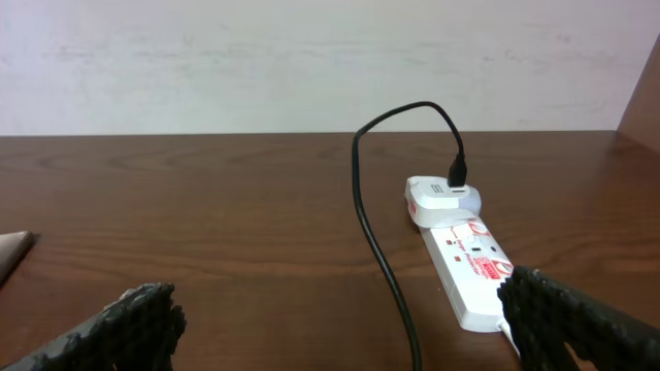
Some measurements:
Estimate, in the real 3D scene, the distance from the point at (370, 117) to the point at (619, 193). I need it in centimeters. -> 37.6 centimeters
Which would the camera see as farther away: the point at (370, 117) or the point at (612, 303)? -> the point at (370, 117)
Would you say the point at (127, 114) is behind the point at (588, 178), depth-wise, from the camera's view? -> yes
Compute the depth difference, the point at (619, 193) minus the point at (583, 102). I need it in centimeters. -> -14.6 centimeters
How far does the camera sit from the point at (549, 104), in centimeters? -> 59.2 centimeters
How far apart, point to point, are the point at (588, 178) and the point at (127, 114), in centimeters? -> 75.3 centimeters
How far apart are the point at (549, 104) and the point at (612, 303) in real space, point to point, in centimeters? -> 41.4 centimeters
